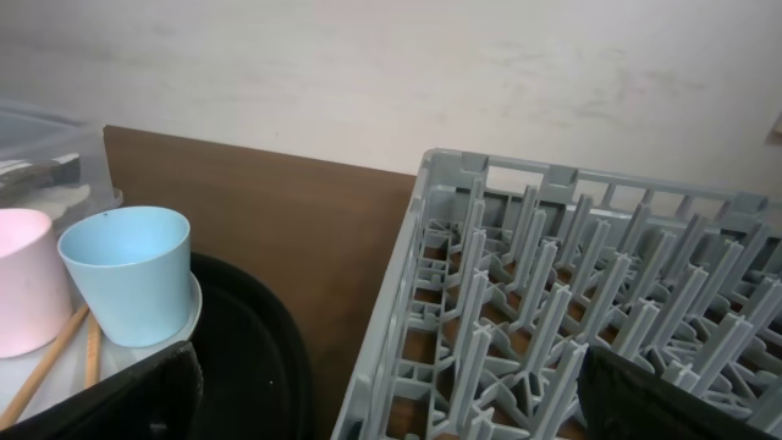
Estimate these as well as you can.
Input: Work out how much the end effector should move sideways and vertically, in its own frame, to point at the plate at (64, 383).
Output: left by 21.8 cm, down by 13.9 cm
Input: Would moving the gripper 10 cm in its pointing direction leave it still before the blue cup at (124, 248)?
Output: yes
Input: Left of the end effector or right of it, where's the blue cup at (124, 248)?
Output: left
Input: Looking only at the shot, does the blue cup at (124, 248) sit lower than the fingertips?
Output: no
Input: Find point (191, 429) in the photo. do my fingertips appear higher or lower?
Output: higher
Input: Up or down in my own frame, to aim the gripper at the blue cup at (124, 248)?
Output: down
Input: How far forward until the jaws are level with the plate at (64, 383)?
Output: 12.1 cm
